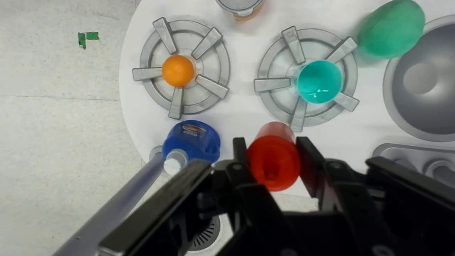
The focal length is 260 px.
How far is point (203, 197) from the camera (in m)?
0.116
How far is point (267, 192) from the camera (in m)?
0.099
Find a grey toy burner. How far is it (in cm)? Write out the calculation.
Location: (315, 42)
Edge pixels: (254, 80), (357, 77)
Size in the image = √((357 - 254)² + (80 - 77)²) = 103 px
Actual size ≈ 13.9 cm
Distance from the camera = focal length · actual size / size in the image = 260 · 13.9 / 103 = 35.1 cm
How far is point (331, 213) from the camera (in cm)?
9.8
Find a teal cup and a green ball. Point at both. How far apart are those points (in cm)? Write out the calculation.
Teal cup: pixel (320, 76), depth ≈ 28.6 cm
Green ball: pixel (391, 33), depth ≈ 29.4 cm
Difference in the image plane ≈ 9.7 cm
Depth difference = 29.4 - 28.6 = 0.8 cm
Total distance = √(difference in the image plane² + depth difference²) = √(9.7² + 0.8²) = 9.7 cm
